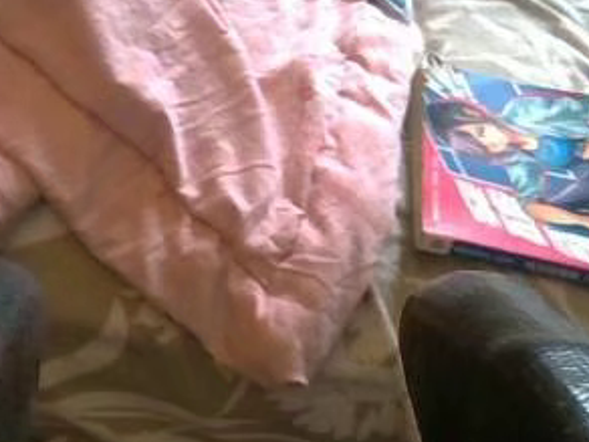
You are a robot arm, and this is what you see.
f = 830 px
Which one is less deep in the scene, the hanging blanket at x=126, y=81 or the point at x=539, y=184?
The hanging blanket at x=126, y=81
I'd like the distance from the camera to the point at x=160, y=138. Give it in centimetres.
45.2 cm
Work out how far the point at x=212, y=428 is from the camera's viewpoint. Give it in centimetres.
50.5 cm
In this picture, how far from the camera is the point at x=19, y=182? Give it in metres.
0.429 m
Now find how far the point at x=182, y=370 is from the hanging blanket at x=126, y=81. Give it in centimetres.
16.9 cm
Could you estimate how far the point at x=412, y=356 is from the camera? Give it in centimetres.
10.3 cm
